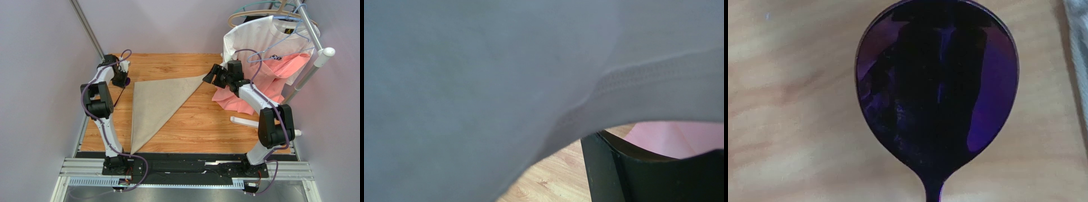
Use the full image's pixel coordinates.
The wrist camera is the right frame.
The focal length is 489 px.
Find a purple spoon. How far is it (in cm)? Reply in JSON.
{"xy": [936, 84], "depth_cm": 11.8}
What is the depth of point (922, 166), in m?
0.13
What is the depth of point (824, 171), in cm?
16.1
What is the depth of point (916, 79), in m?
0.12
